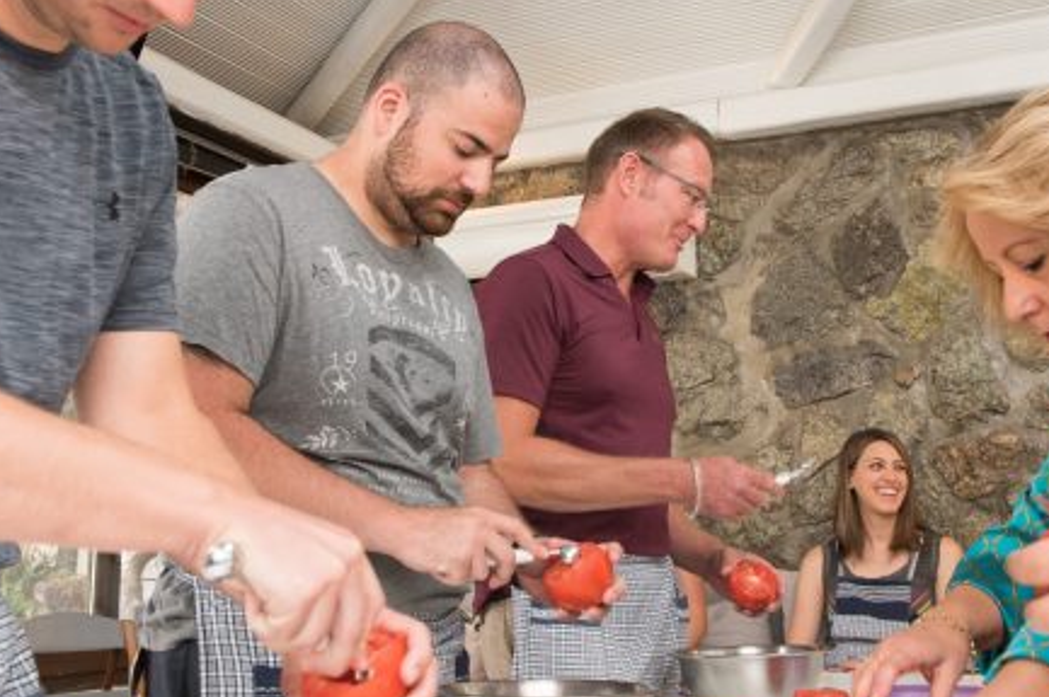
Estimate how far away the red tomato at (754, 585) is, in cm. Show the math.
Opposite edges: (725, 586), (783, 586)
Physical size: about 11.5 cm
Size in pixels = 783 - 725 = 58 px
Focal length: about 1460 px
Distance from the camera = focal length * physical size / size in pixels = 1460 * 11.5 / 58 = 289.5 cm
